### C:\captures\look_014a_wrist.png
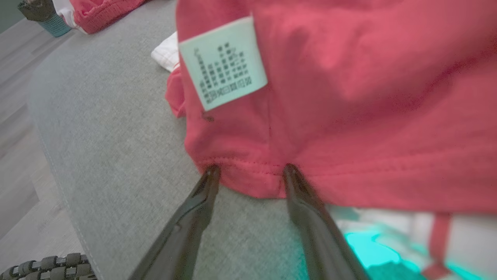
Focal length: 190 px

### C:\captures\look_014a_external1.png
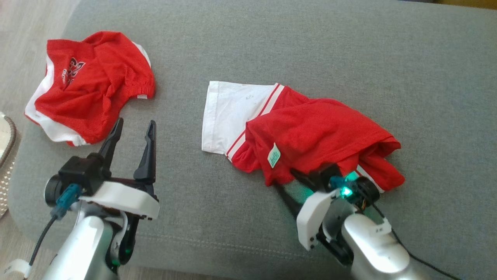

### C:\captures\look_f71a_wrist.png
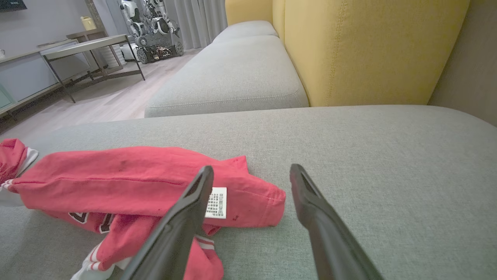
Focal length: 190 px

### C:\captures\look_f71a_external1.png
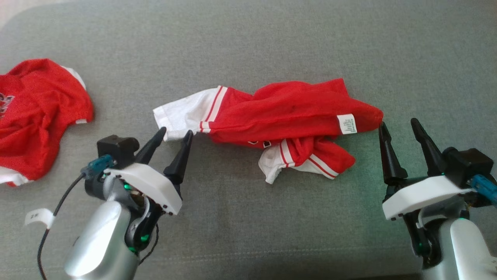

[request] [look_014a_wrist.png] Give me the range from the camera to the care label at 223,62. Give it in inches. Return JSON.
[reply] {"estimate_in": 2.9}
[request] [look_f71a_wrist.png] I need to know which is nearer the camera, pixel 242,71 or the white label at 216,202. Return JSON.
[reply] {"estimate": "white label at 216,202"}
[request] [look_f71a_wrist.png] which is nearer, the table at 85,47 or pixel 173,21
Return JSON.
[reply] {"estimate": "table at 85,47"}
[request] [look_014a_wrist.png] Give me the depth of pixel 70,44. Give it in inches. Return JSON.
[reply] {"estimate_in": 11.7}
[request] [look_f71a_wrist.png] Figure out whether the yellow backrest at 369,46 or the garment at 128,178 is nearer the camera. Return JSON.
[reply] {"estimate": "garment"}
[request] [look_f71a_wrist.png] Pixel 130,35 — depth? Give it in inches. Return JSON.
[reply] {"estimate_in": 122.2}
